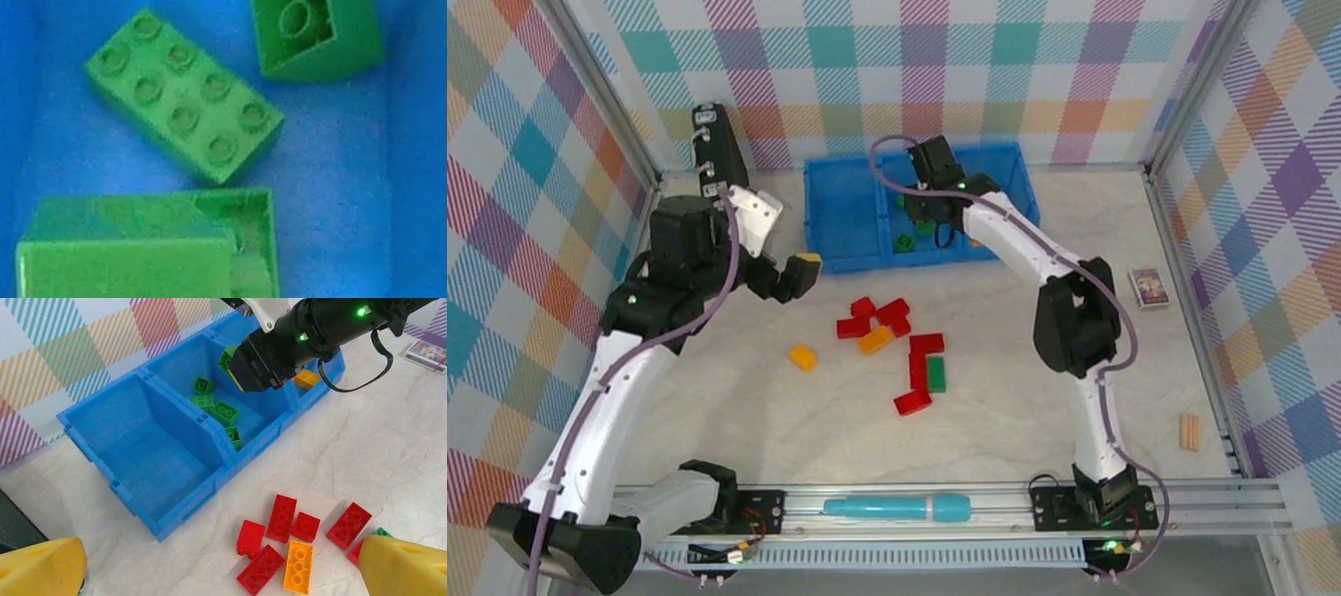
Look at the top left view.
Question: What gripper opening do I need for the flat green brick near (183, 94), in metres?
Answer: 0.033 metres

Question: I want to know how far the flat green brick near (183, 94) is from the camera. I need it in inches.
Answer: 9.6 inches

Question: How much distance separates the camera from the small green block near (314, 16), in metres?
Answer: 0.244 metres

